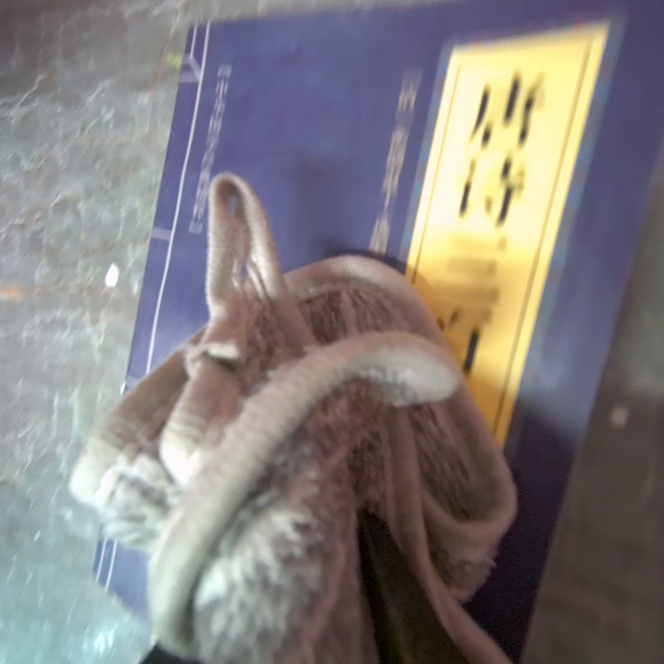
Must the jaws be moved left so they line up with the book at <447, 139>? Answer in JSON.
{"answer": false}
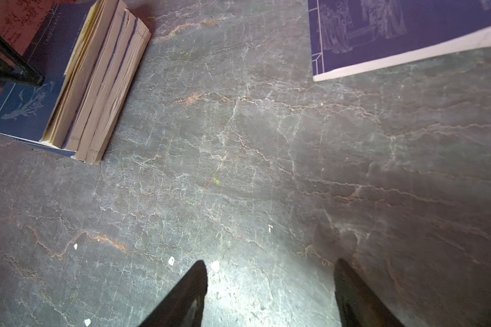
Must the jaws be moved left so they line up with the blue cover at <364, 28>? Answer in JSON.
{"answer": false}
